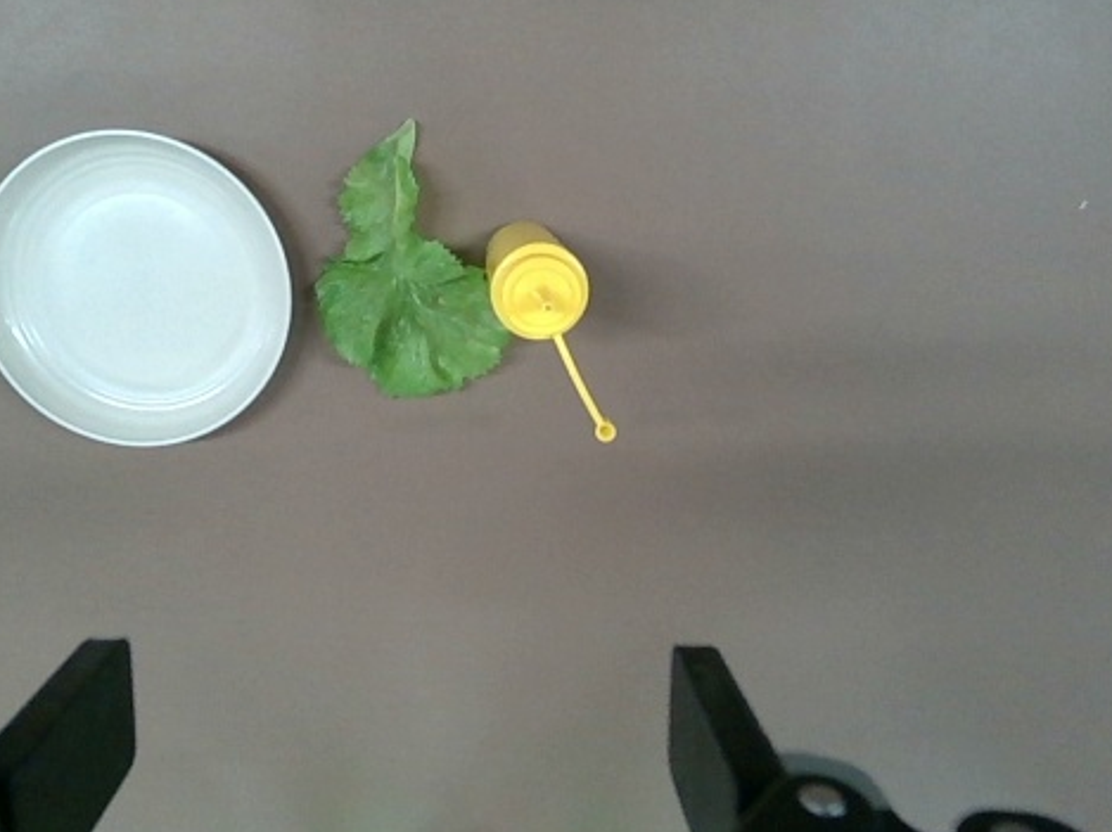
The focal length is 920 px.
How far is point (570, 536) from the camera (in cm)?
62.2
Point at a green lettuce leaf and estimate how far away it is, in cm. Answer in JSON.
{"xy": [408, 316], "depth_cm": 57.6}
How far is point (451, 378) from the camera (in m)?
0.583
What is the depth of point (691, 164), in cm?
56.8
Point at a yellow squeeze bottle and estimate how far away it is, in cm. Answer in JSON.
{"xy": [541, 292], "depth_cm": 44.0}
